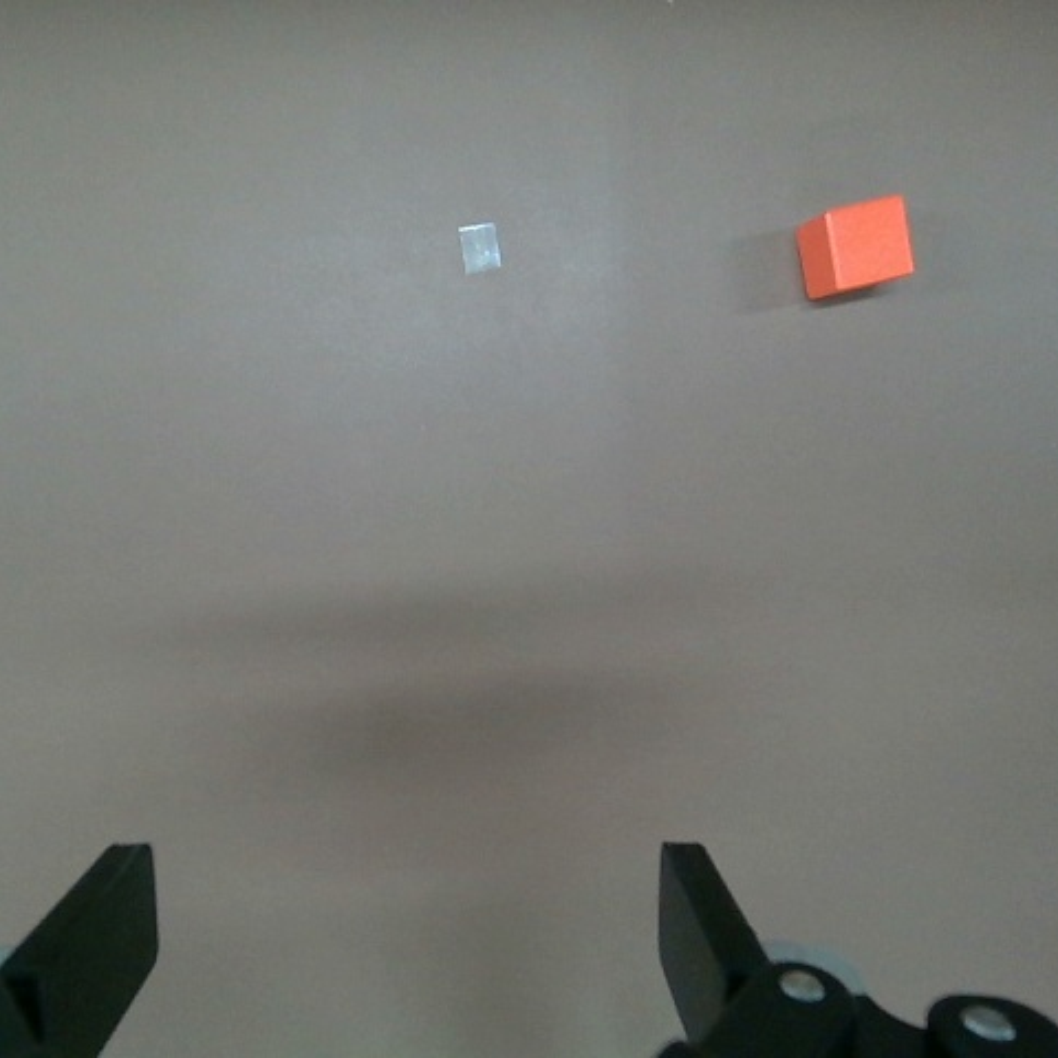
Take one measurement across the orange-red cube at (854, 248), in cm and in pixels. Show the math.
Actual span ≈ 5.1 cm
Opposite edges: (846, 205), (863, 287)
Span in pixels = √((863 - 846)² + (287 - 205)²) = 84 px
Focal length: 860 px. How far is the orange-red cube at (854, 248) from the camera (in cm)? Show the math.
Depth = focal length · actual span / span in pixels = 860 · 5.1 / 84 = 52.2 cm
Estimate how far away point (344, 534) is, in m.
0.601
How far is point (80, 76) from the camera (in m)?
0.553
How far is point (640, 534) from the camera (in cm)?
60.3
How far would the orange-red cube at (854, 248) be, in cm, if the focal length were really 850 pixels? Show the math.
Depth = focal length · actual span / span in pixels = 850 · 5.1 / 84 = 51.6 cm
